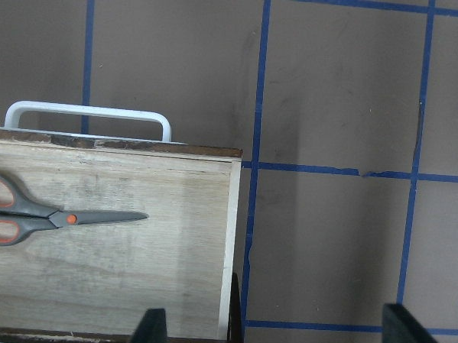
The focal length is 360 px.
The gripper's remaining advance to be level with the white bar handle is 21 centimeters.
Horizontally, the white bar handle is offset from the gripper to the left.
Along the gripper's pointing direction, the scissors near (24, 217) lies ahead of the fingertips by 22 centimeters.
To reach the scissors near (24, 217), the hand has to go left.
